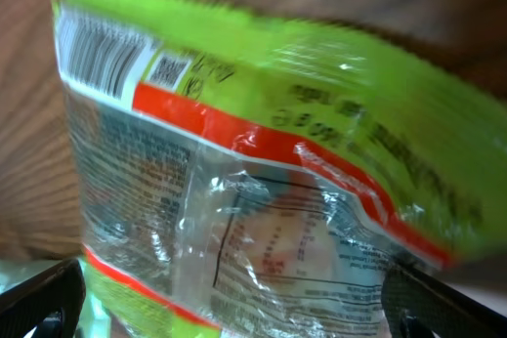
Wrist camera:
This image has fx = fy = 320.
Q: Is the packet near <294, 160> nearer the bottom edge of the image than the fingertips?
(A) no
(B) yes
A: (A)
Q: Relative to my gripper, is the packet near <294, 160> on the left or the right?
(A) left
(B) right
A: (B)
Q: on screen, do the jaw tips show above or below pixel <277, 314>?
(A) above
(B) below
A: (A)
